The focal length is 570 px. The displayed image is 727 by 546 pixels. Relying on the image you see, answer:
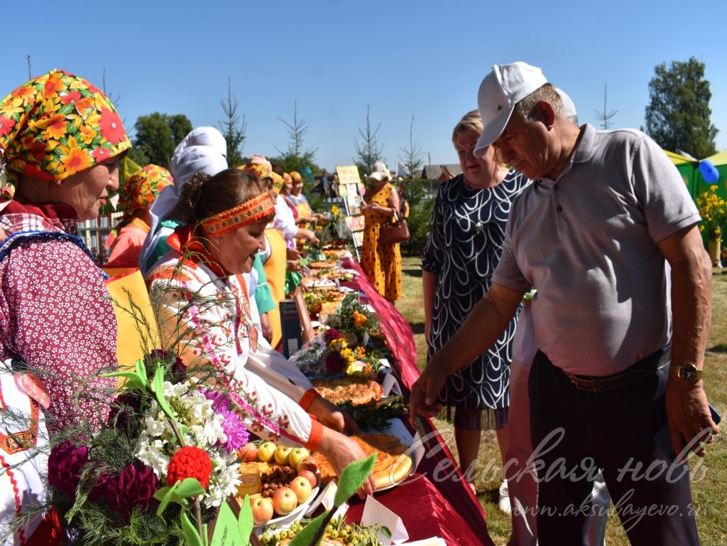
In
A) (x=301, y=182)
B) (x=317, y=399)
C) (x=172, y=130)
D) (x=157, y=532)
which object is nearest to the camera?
(x=157, y=532)

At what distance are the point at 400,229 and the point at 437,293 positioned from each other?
4.08 m

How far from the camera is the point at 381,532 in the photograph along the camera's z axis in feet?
4.48

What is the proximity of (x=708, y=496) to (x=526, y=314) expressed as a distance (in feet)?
5.92

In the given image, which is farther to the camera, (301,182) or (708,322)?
(301,182)

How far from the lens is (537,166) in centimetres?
170

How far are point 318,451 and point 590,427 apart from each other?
797 mm

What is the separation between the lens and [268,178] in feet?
12.9

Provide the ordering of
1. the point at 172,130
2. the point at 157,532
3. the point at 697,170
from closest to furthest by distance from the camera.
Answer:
the point at 157,532 → the point at 697,170 → the point at 172,130

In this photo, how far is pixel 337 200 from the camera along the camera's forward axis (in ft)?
63.8

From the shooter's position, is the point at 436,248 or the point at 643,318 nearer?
the point at 643,318

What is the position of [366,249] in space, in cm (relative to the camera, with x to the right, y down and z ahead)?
(4, -30, 709)

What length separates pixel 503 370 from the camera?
2.71 metres

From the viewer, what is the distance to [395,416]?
2.11 meters

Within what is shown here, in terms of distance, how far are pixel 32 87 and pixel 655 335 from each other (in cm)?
167

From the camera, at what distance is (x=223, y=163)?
9.14 feet

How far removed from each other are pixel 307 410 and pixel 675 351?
1.07 m

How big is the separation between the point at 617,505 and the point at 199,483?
1.41m

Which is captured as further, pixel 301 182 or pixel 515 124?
pixel 301 182

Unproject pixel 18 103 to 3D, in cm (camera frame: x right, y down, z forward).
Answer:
(-72, -35, 119)

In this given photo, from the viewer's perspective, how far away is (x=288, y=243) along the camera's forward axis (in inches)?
234

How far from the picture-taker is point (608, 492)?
6.15 feet

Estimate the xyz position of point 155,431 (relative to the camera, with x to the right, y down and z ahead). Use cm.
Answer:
(-29, 22, 79)
